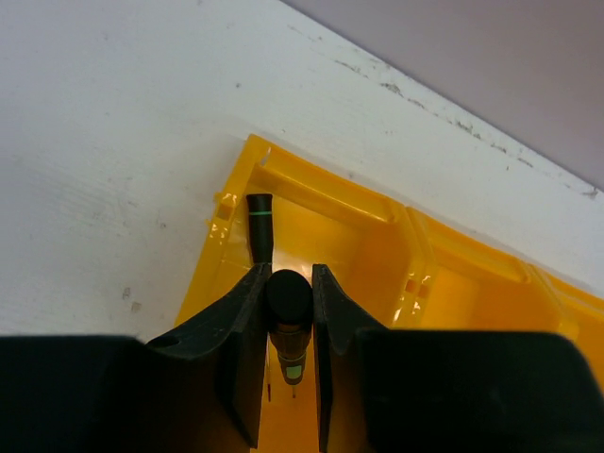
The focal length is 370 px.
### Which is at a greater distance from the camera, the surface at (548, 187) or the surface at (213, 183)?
surface at (548, 187)

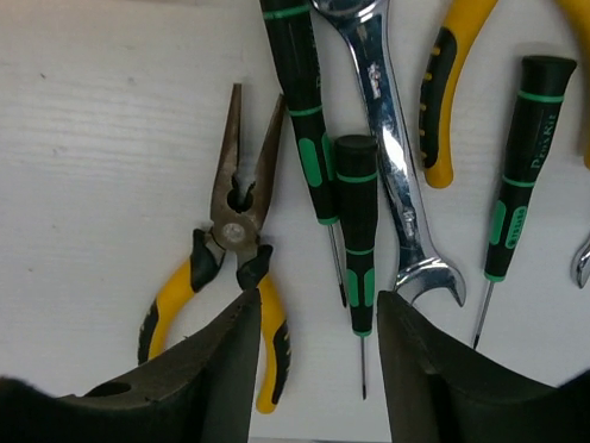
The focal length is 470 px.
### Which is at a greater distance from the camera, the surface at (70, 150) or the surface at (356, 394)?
surface at (356, 394)

